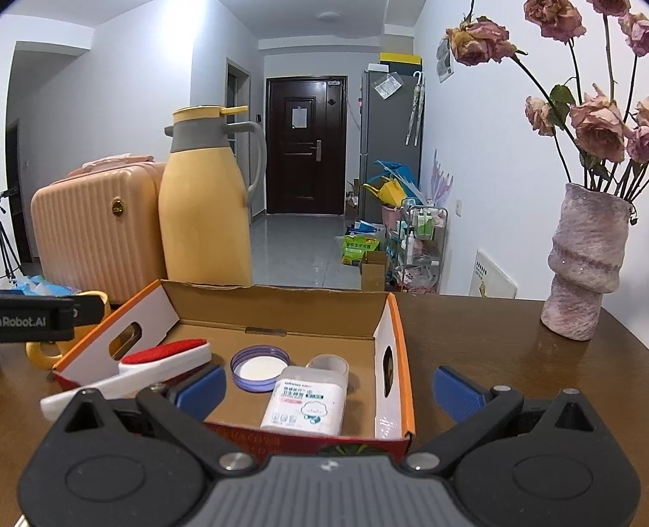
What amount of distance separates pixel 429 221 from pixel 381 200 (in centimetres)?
87.2

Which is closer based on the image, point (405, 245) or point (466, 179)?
point (466, 179)

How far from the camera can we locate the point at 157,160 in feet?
7.961

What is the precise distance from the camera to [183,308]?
1.394 feet

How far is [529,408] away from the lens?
7.1 cm

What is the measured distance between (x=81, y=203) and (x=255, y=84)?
421.1 centimetres

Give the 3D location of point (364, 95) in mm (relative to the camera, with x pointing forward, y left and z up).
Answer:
(2602, -354, 1535)

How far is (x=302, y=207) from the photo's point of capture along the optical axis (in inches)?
179.62

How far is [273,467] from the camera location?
5.0 cm

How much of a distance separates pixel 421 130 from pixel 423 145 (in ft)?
0.509

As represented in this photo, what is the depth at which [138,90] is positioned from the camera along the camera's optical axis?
221.2cm

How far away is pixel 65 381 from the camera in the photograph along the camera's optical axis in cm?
20.5

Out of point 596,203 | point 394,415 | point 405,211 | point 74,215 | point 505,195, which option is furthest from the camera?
point 405,211

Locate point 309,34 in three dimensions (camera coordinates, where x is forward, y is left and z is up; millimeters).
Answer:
(3506, 217, 3126)

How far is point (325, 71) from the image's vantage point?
390.1 cm

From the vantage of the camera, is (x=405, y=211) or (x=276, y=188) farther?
(x=276, y=188)

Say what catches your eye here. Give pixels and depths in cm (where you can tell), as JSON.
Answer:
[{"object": "white cotton-swab box", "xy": [306, 401], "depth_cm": 24.2}, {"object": "pink vase", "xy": [587, 262], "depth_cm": 34.5}, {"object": "purple lid", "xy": [260, 367], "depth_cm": 33.7}, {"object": "tape roll", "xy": [327, 364]}]

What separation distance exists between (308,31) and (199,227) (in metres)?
4.256
